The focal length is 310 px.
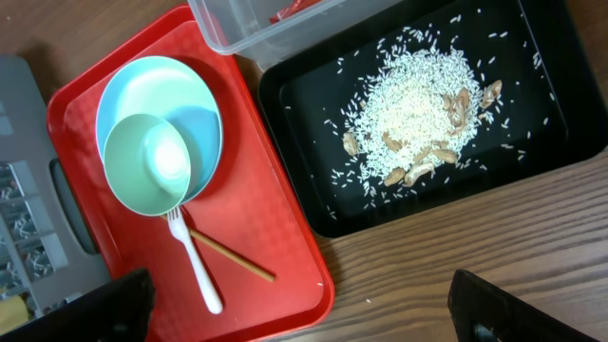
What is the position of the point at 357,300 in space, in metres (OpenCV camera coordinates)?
(0.066, 0.152, 0.359)

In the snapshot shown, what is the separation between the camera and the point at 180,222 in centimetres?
39.6

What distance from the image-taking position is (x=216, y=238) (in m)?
0.395

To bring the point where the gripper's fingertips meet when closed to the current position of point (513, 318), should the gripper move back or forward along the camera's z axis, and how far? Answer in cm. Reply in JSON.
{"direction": "back", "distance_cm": 2.8}

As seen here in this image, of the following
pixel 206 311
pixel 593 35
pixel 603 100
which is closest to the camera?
pixel 603 100

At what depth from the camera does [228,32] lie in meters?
0.296

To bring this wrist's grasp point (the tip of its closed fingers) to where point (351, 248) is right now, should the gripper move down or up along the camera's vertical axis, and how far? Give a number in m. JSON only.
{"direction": "down", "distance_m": 0.055}

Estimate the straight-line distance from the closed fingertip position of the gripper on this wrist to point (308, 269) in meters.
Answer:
0.285

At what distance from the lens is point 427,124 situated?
30.9 cm

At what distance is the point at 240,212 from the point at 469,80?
11.41 inches

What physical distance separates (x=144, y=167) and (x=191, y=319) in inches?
8.50

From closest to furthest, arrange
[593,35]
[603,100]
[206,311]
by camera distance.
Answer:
1. [603,100]
2. [593,35]
3. [206,311]

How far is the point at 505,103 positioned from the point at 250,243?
0.316 meters

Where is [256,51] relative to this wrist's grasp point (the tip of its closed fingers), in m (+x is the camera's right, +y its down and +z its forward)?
(-0.041, -0.146, 0.193)

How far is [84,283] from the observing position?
1.336 feet

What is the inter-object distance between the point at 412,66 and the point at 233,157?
0.740 ft

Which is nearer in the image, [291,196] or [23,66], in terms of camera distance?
[291,196]

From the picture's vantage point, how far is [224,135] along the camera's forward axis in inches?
14.81

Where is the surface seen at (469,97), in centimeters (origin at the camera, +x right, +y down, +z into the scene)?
(16.6, -7.2, 30.2)

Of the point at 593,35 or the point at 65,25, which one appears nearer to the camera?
the point at 593,35

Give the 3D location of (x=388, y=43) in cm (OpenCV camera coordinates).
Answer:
(9.0, -13.1, 31.7)

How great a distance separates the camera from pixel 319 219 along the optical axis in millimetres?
341

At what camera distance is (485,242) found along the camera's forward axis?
12.48 inches

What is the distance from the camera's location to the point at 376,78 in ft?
1.061

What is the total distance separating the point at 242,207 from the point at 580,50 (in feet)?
1.165

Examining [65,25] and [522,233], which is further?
[65,25]

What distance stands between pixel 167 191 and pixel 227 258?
0.381 ft
